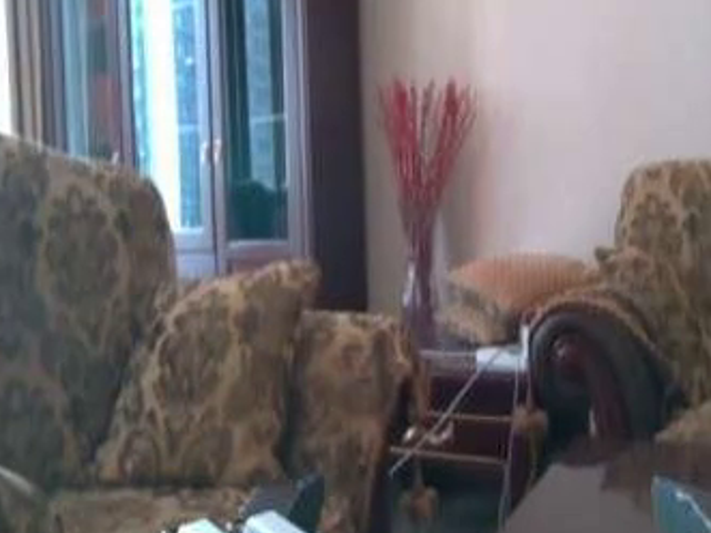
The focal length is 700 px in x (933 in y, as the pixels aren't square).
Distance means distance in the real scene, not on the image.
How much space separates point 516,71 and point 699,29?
27.24 inches

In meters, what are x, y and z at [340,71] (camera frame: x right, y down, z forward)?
(-0.055, -0.607, 2.935)

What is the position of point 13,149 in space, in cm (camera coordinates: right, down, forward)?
(-68.2, -17.8, 151.7)

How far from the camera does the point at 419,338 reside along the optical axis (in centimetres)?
270.3

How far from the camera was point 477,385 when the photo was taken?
6.440 ft

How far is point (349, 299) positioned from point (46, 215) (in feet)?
5.028

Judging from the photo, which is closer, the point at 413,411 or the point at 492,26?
the point at 413,411

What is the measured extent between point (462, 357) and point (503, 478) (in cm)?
31.1

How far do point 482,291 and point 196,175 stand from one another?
1376mm

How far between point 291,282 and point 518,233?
1.425 metres

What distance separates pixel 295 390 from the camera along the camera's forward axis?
4.862 feet

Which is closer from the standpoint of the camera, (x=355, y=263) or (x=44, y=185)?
(x=44, y=185)

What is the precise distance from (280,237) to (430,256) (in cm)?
59.8

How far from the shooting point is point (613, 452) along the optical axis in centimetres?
118.8

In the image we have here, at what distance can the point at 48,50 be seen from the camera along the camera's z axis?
3.572 m

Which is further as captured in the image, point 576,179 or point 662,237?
point 576,179

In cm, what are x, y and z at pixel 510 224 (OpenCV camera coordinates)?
(62.0, -12.8, 274.4)

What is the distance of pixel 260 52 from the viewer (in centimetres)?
287.8

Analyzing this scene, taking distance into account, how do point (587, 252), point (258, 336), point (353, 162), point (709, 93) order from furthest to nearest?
point (353, 162) > point (587, 252) > point (709, 93) > point (258, 336)

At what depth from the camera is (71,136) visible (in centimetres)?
344.3

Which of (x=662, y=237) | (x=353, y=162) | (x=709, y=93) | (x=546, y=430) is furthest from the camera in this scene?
(x=353, y=162)

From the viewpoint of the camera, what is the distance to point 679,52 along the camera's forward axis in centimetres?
237.7

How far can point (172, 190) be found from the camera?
3100 mm
